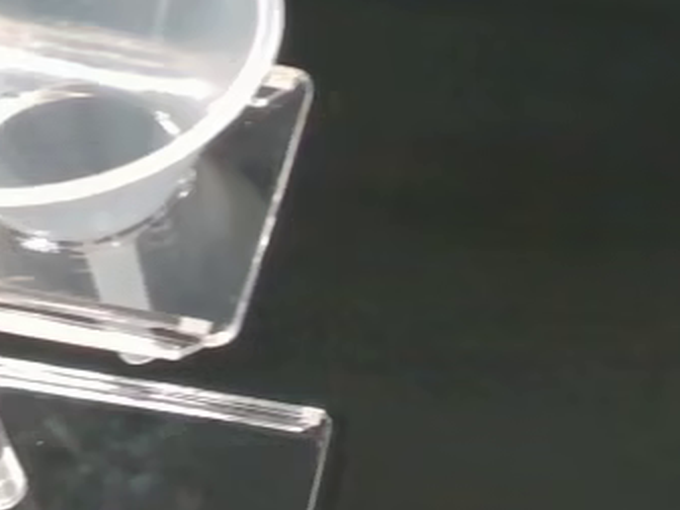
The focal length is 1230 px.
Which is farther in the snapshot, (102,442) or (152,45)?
(102,442)

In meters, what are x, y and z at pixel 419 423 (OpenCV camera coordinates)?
(0.027, 0.058, 0.423)

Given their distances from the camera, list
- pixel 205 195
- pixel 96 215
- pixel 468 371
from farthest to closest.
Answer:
pixel 468 371, pixel 205 195, pixel 96 215

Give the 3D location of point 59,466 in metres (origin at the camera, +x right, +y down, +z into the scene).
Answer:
(-0.091, 0.069, 0.415)

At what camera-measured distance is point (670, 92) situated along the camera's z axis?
20.43 inches

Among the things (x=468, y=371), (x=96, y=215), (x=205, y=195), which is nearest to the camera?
(x=96, y=215)

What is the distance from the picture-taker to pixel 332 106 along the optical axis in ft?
1.691

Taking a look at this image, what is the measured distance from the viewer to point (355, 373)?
436 millimetres

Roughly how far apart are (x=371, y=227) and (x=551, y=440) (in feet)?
0.365

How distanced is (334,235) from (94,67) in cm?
21.3

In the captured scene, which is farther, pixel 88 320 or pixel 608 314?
pixel 608 314

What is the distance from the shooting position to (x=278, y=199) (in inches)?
10.24

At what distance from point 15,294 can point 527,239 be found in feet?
0.860

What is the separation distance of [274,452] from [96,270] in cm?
18.1

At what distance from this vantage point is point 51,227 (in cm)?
24.1

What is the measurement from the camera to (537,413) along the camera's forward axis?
424mm

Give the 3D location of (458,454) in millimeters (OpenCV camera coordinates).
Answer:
(40, 68, 416)

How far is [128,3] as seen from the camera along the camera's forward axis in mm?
267

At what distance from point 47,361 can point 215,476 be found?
0.249 ft

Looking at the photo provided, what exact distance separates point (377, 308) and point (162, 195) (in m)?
0.216

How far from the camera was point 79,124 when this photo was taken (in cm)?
26.4

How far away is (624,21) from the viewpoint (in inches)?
21.50

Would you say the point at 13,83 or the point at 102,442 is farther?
the point at 102,442
